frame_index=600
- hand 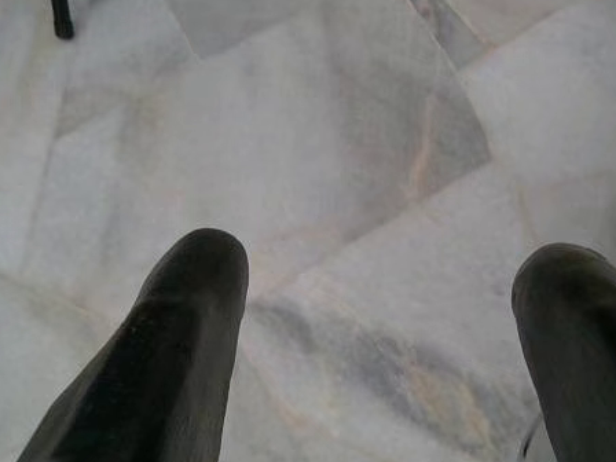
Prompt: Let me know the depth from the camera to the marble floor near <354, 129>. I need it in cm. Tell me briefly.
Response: 67.7 centimetres from the camera.

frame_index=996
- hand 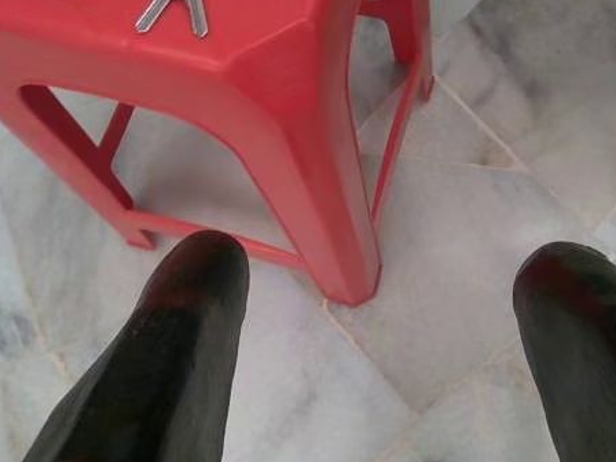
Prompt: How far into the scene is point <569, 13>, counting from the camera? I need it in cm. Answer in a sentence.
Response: I'd say 74.0 centimetres.

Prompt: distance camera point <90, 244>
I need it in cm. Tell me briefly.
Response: 73.9 centimetres, roughly.

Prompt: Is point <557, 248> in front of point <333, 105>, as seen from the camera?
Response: Yes.

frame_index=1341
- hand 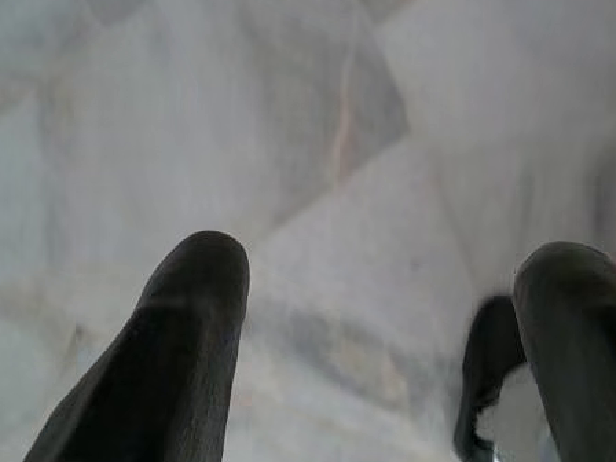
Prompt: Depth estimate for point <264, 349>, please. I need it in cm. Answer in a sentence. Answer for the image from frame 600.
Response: It's about 59.1 centimetres away.

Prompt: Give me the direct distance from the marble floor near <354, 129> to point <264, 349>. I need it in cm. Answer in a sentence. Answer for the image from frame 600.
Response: That's roughly 28.1 centimetres.

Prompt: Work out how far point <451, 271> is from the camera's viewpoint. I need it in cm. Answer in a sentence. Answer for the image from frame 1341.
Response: That's 63.0 centimetres.

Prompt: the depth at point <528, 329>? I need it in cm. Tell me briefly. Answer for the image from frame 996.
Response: Looks like 9.7 centimetres.

